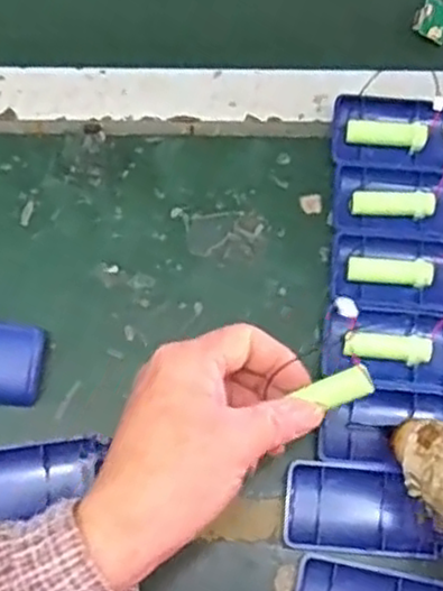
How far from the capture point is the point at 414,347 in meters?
0.435

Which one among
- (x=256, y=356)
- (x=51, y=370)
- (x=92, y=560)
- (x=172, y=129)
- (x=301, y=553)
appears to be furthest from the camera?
(x=172, y=129)

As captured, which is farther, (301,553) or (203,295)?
(203,295)

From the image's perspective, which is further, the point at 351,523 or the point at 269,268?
the point at 269,268

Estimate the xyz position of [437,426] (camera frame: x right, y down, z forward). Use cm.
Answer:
(10.5, 6.3, 37.0)

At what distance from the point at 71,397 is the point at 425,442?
19.6 cm

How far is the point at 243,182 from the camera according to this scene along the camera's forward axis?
48.2 centimetres

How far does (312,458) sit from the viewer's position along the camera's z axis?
42.1 cm

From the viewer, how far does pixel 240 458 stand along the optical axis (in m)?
0.327

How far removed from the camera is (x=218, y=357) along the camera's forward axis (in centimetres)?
34.2

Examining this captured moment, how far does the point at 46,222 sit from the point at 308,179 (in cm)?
16.1

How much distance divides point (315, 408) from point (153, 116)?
0.763 ft

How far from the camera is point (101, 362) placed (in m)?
0.446

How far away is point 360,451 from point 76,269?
0.641 ft

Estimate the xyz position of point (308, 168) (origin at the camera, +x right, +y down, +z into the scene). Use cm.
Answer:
(5.5, -7.9, 48.6)

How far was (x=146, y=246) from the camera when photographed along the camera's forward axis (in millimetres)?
470

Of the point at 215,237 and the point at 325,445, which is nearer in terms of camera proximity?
the point at 325,445

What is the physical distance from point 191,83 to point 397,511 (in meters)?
0.290

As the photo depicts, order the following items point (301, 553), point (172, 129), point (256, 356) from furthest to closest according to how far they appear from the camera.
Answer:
point (172, 129), point (301, 553), point (256, 356)

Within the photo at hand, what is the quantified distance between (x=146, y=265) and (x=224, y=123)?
0.105 metres

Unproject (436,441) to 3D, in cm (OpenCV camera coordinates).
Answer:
(10.3, 6.9, 36.4)

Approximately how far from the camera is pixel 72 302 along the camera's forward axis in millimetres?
460

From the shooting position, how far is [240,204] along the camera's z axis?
18.78 inches
